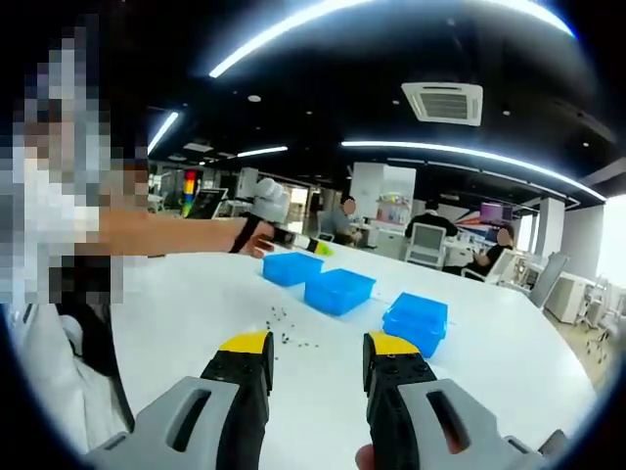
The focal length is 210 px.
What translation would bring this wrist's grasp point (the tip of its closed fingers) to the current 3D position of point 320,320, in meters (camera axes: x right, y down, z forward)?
(-0.002, 0.099, 0.247)

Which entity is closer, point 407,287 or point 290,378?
point 290,378

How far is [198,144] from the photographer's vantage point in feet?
13.361

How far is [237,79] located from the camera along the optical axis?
207.3cm

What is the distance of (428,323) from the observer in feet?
1.258

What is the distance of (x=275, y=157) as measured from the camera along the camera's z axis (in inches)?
175.72

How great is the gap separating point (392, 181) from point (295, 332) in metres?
4.113

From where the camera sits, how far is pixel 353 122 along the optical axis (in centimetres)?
298.4

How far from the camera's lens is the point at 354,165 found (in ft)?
13.773

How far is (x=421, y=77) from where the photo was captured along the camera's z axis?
1389 millimetres

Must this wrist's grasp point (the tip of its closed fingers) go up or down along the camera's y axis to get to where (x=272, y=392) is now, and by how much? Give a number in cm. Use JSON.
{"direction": "down", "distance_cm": 11.9}

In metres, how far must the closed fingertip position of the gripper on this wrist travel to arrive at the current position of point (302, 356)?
0.178

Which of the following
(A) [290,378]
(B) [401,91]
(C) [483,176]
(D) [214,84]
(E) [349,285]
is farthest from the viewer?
(C) [483,176]

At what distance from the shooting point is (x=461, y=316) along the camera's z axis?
1.343 ft

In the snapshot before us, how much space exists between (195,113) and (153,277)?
4.019 meters

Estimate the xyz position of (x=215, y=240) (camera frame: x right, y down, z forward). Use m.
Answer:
(-0.182, 0.001, 0.348)

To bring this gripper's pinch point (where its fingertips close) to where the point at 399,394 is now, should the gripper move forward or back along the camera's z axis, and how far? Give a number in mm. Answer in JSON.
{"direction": "back", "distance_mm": 75}

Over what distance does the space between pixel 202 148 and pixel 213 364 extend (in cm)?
538.3

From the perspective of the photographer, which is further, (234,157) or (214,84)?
(234,157)

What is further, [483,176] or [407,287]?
[483,176]

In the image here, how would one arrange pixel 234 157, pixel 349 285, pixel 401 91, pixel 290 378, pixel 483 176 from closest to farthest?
pixel 290 378 < pixel 349 285 < pixel 401 91 < pixel 483 176 < pixel 234 157

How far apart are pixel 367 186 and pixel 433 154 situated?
5.113 ft

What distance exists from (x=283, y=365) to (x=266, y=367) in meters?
0.192

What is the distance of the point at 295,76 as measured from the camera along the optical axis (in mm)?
2001

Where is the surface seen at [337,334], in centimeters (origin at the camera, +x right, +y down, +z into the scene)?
(3.9, 16.5, 33.4)

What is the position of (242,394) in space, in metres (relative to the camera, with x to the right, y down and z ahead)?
(-0.026, 0.054, 0.055)

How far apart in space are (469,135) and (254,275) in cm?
331.0
